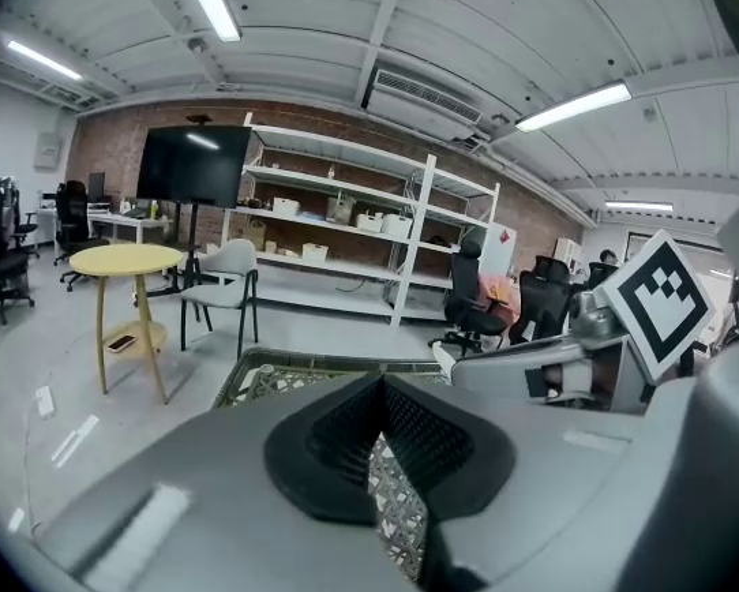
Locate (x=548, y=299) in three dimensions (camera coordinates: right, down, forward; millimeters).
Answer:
(1321, 58, 1233)

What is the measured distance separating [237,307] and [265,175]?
1538mm

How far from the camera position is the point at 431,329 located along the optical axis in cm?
259.0

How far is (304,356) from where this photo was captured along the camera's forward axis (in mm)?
530

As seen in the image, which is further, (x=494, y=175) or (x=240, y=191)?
(x=494, y=175)

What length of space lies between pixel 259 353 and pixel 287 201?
182.2cm

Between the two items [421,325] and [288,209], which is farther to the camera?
[421,325]

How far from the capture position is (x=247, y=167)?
1.638 meters

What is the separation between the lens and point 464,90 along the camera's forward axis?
1533 mm

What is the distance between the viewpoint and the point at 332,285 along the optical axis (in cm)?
281.0

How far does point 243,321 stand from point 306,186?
1.776 meters

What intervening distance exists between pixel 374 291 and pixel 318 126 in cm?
238.0

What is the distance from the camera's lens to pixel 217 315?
175.3 cm

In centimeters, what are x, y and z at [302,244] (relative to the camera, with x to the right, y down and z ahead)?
(-88.7, -65.7, 257.3)

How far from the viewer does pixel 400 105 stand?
1.772m

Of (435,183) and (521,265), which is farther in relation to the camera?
(521,265)

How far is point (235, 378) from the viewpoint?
0.392 metres
